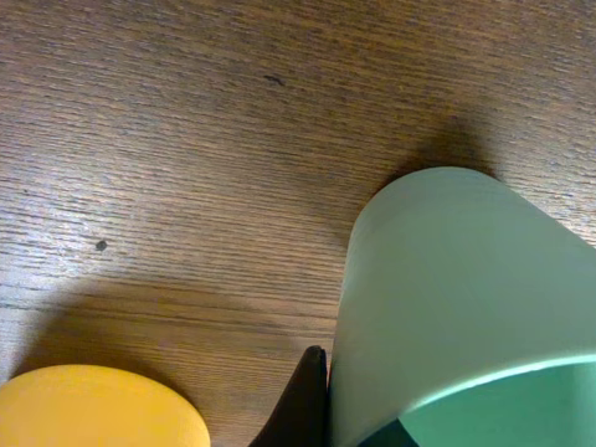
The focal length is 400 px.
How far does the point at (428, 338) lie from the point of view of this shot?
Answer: 6.5 centimetres
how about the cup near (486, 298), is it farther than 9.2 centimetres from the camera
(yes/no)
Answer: no
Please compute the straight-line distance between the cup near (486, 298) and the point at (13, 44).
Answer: 13.0 centimetres
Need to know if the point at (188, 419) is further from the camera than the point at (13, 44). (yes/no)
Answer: yes
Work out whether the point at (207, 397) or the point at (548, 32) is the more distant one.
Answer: the point at (207, 397)
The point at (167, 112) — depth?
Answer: 11.9 centimetres
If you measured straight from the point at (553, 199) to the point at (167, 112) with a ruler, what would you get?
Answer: 12.3 centimetres
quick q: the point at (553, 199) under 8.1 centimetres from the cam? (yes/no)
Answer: no
